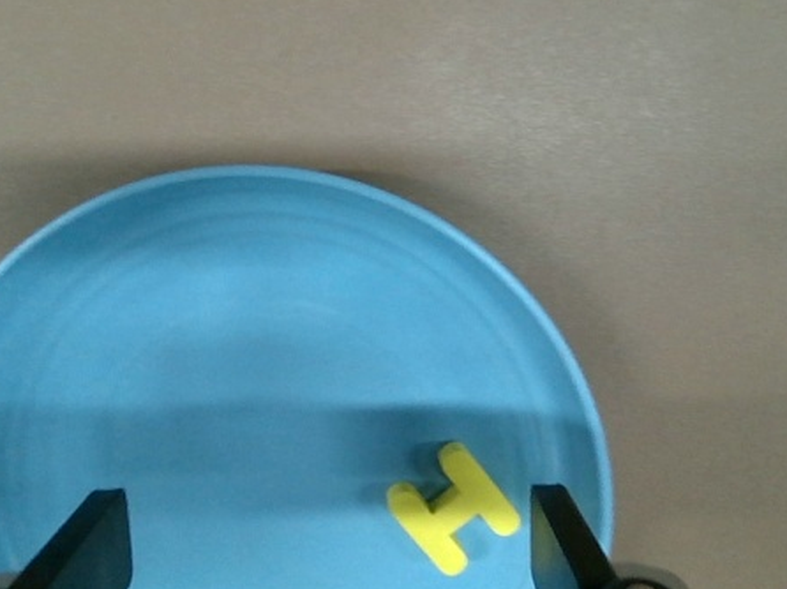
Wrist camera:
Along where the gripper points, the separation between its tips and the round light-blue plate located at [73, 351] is 4 centimeters.
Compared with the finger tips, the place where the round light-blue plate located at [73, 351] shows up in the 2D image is higher.
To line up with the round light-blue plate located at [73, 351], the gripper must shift left.
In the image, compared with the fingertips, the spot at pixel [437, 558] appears lower.
